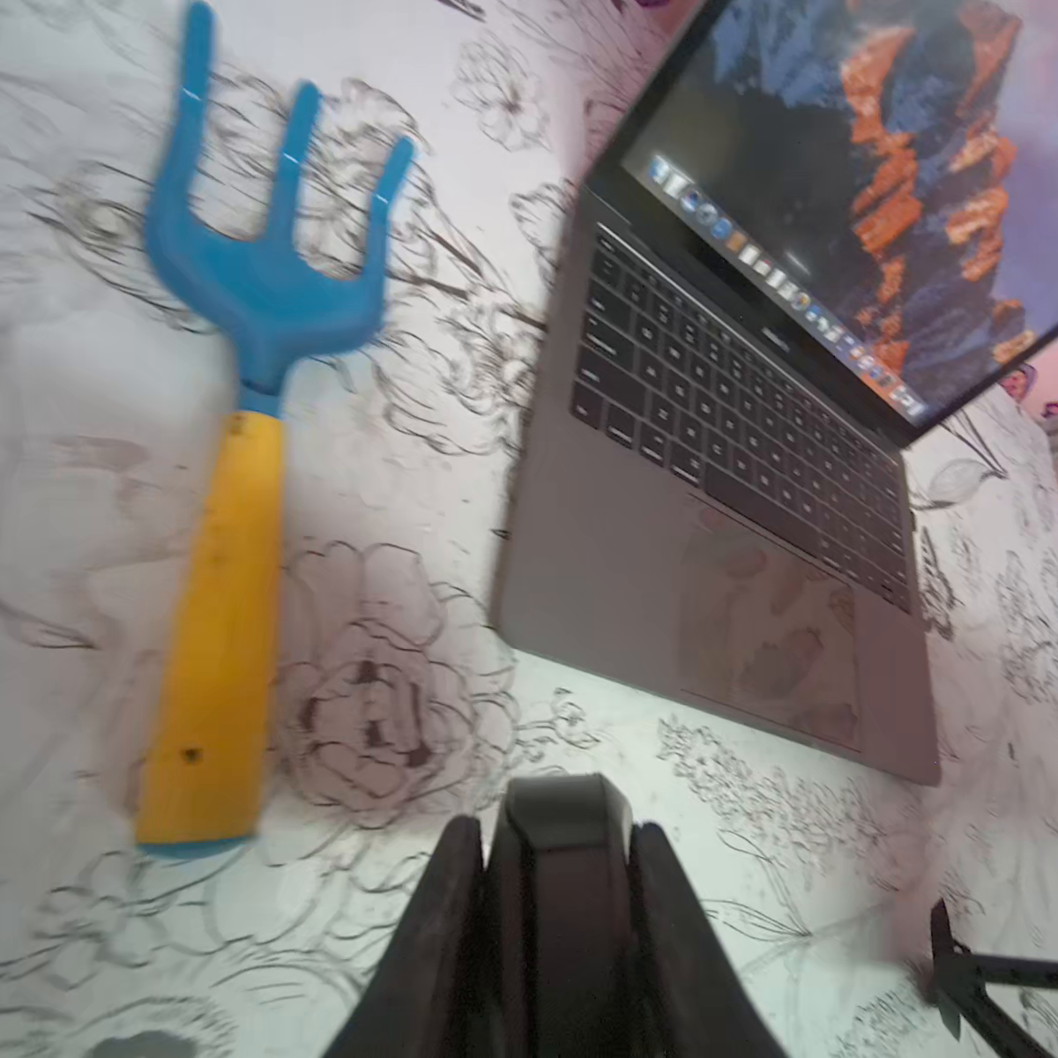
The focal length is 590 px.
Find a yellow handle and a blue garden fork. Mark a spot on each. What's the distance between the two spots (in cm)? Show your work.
Yellow handle: at (200, 795), depth ≈ 13.2 cm
Blue garden fork: at (288, 314), depth ≈ 18.6 cm
Difference in the image plane ≈ 11.8 cm
Depth difference = 18.6 - 13.2 = 5.4 cm
Straight-line distance = √(difference in the image plane² + depth difference²) = √(11.8² + 5.4²) = 13.0 cm
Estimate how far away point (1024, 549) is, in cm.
56.0
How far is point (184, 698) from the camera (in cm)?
13.6
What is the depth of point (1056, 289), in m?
0.34
